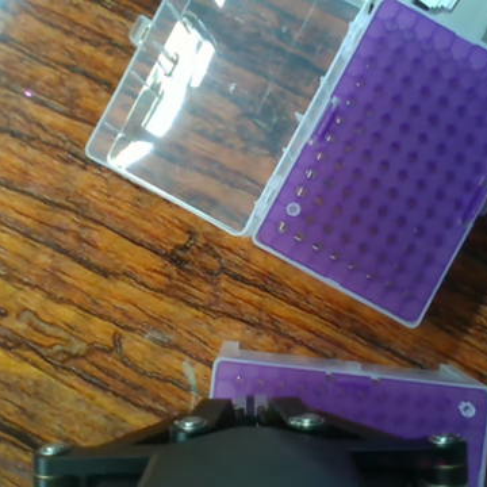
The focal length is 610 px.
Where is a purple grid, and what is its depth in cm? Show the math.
Position in the image: (401, 161)
Opposite edges: (336, 281), (466, 41)
Apparent size = sqrt((466 - 336)**2 + (281 - 41)**2) = 273 px
Real size ~ 11.7 cm
Depth = focal length * real size / apparent size = 610 * 11.7 / 273 = 26.1 cm
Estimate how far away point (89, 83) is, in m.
0.304
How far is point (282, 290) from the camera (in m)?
0.308
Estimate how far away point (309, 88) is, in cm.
30.6
